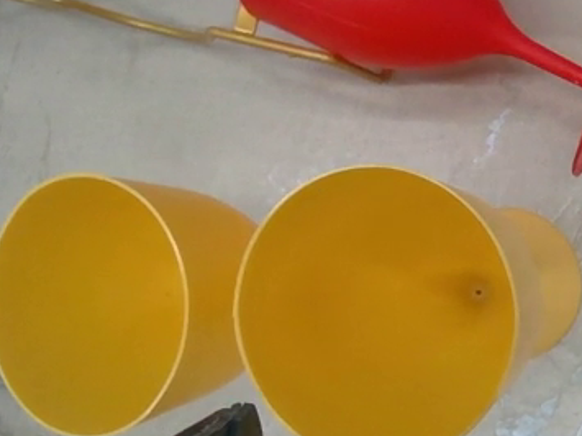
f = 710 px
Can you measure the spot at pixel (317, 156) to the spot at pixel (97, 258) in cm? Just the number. 14.5
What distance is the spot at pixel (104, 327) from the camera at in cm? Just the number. 28.2
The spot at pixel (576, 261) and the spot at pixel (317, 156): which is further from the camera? spot at pixel (317, 156)
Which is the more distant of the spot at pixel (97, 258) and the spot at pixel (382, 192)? spot at pixel (97, 258)
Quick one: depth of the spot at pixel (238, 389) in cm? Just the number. 41.0
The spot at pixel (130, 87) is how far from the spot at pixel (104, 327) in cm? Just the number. 20.3
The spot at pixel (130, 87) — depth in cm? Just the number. 44.8
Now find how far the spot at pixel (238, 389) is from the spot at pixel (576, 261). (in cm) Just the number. 20.2
